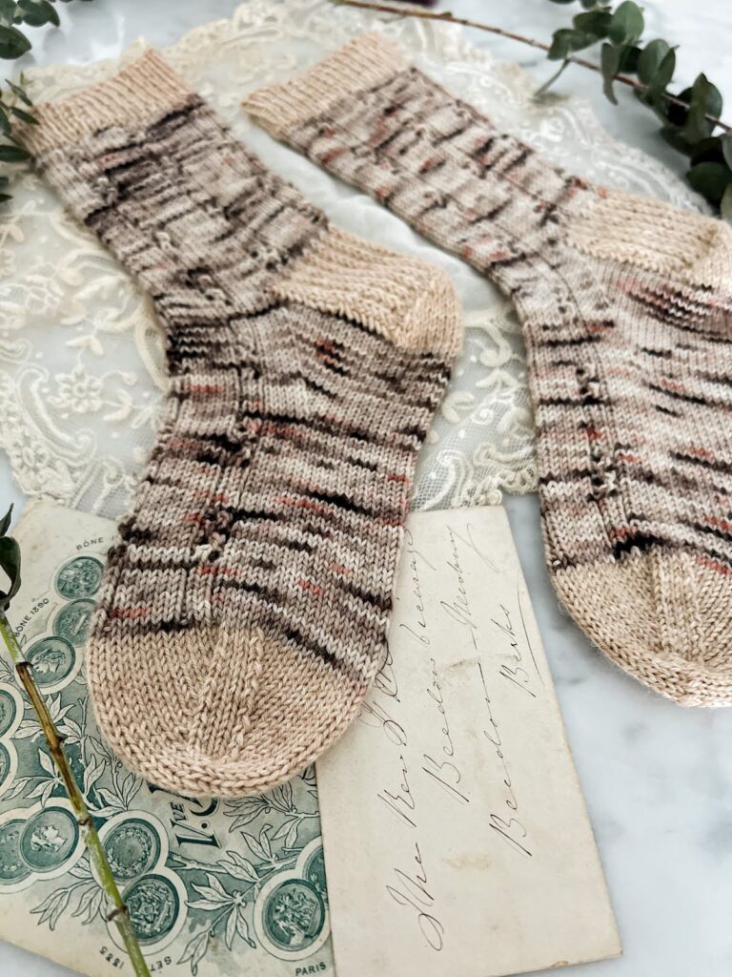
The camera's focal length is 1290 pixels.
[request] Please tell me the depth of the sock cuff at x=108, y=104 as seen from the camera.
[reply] 54.9 centimetres
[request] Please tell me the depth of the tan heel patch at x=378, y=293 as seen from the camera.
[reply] 51.5 centimetres
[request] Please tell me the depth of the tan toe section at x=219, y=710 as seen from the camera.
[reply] 40.7 centimetres
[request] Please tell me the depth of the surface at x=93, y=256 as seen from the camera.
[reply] 52.8 centimetres
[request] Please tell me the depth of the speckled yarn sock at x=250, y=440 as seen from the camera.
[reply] 47.0 centimetres
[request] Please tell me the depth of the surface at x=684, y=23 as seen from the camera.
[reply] 62.7 centimetres
